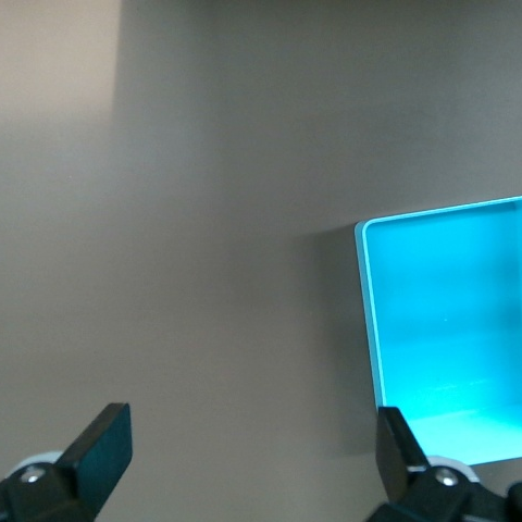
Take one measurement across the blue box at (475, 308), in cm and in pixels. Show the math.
True size ≈ 31.4 cm
Edges: (463, 206), (494, 462)
Apparent size = √((494 - 463)² + (462 - 206)²) = 258 px
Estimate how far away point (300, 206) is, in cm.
53.8
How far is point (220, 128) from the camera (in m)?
0.523
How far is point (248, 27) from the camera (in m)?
0.508
